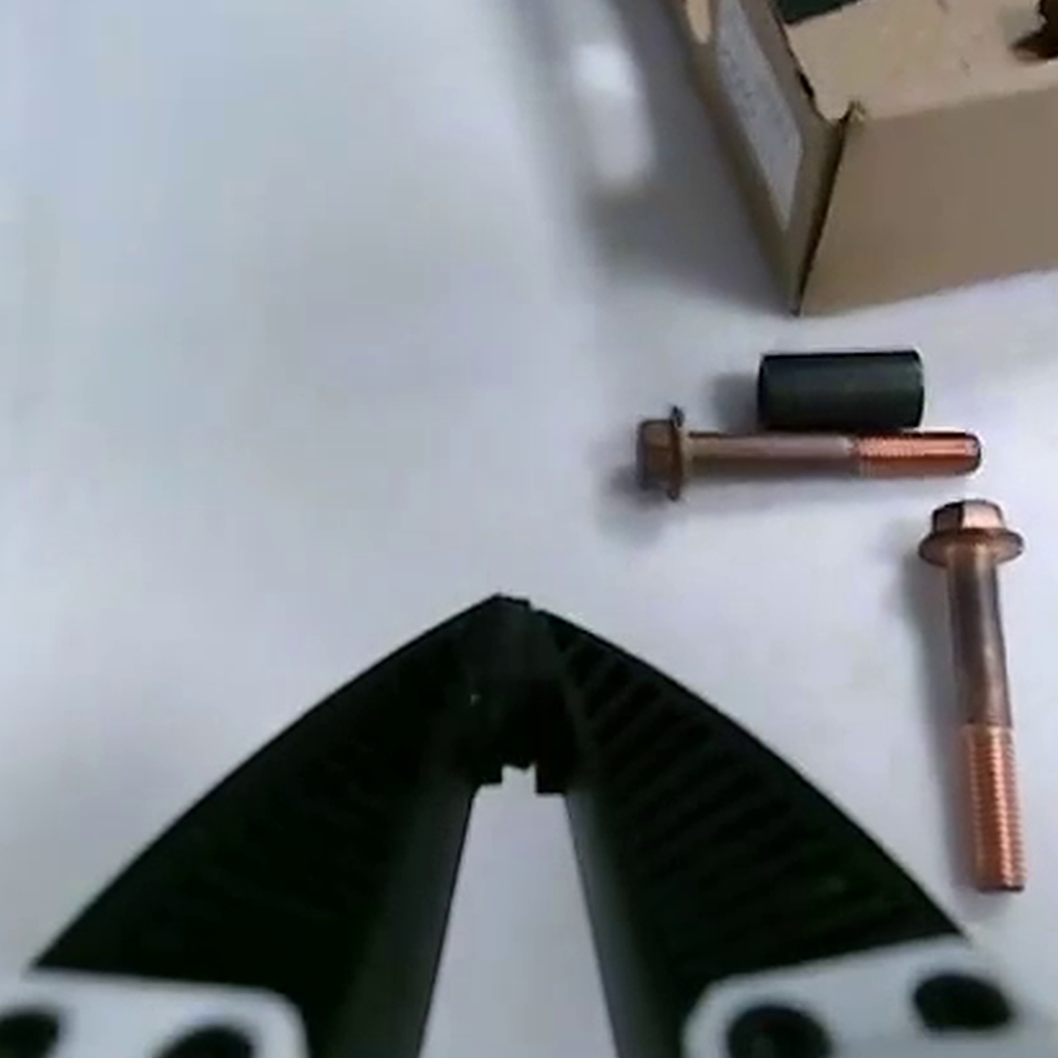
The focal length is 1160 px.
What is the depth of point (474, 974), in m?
0.203
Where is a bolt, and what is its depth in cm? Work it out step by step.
Pixel: (969, 544)
Edges: (970, 500), (973, 876)
Apparent size = √((973 − 970)² + (876 − 500)²) = 376 px
Physical size ≈ 7.0 cm
Depth = focal length × physical size ÷ apparent size = 1160 × 7.0 ÷ 376 = 21.6 cm
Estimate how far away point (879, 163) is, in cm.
23.4
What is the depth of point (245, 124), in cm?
30.5
